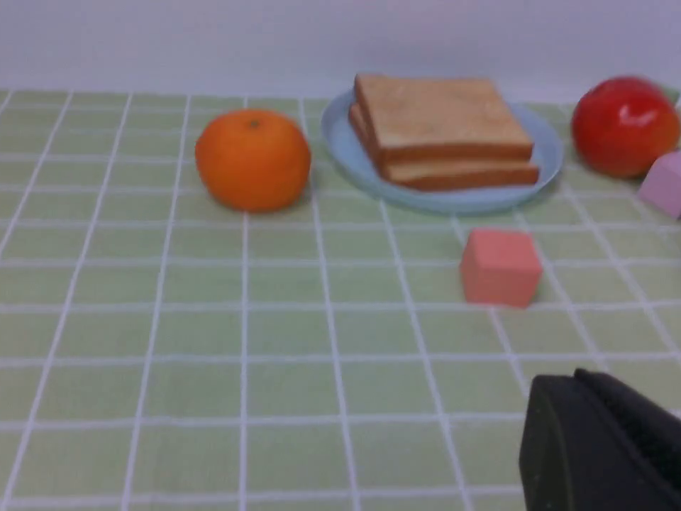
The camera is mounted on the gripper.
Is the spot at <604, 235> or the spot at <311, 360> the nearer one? The spot at <311, 360>.
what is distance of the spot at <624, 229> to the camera About 418mm.
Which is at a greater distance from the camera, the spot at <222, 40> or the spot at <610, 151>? The spot at <222, 40>.
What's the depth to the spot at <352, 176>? About 427mm.
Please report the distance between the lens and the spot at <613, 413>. About 98mm.
